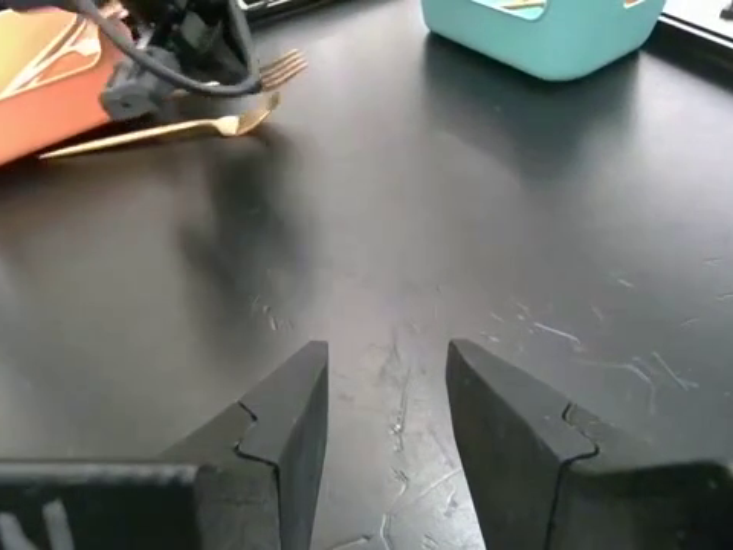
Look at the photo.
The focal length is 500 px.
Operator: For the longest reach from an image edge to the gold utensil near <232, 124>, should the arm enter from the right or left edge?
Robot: Right.
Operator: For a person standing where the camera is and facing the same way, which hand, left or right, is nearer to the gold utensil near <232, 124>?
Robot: Left.
